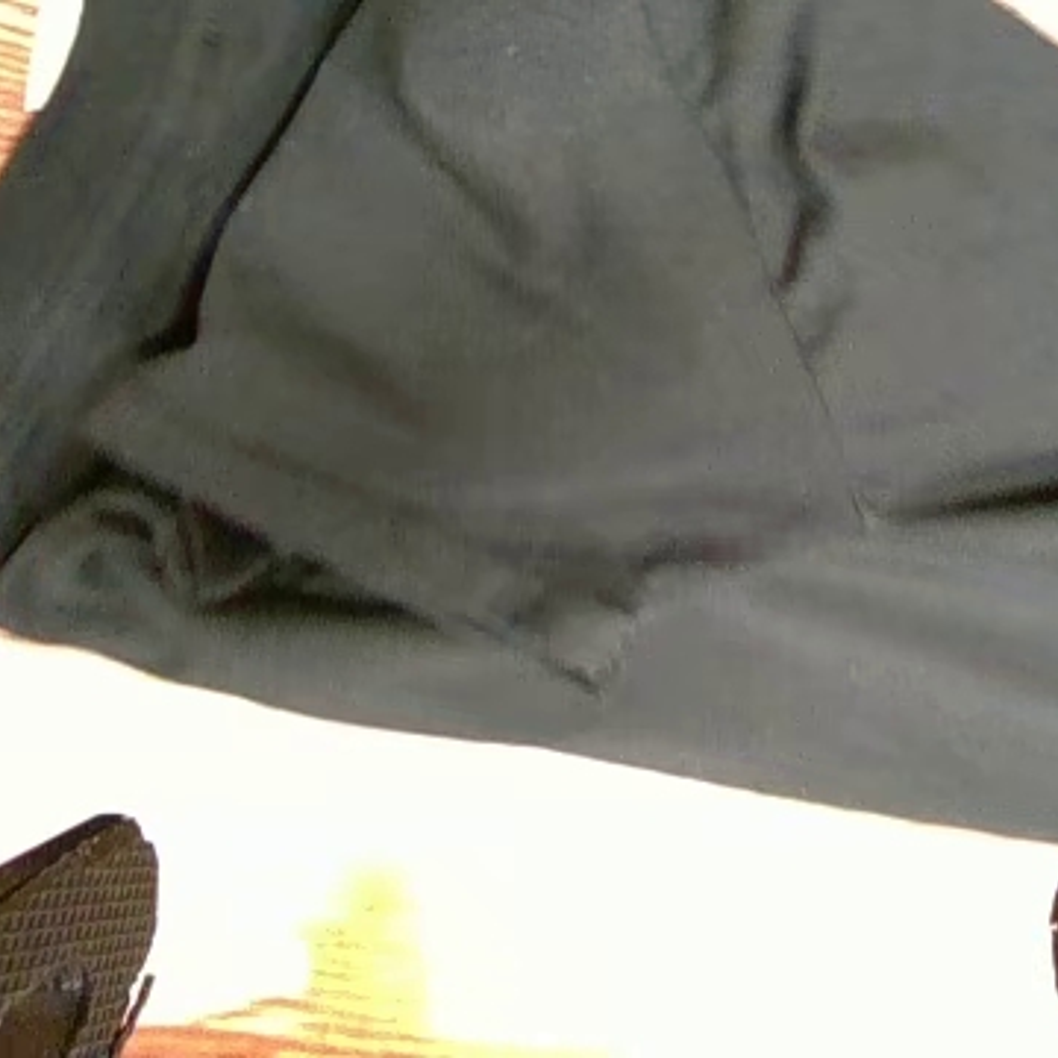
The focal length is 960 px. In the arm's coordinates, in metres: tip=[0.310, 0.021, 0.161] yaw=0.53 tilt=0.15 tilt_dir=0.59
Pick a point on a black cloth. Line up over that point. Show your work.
Black cloth: pixel (671, 386)
Where the gripper would land: (510, 376)
Offset right in the picture ~ 0.044 m
Offset up in the picture ~ -0.005 m
Picture right, in the arm's axes = (cos(yaw), sin(yaw)) = (cos(0.53), sin(0.53)) = (0.863, 0.506)
Picture up, in the arm's axes = (-sin(yaw), cos(yaw)) = (-0.506, 0.863)
Move = offset right * picture right + offset up * picture up = 0.044 * (0.863, 0.506) + (-0.005) * (-0.506, 0.863) = (0.041, 0.018) m
Goal = tip + move = (0.310, 0.021) + (0.041, 0.018) = (0.351, 0.039) m
Length of the move = sqrt(0.041**2 + 0.018**2) = 0.045 m
Lined up before the move (within 0.02 m)? 0.045 >= 0.02, so no
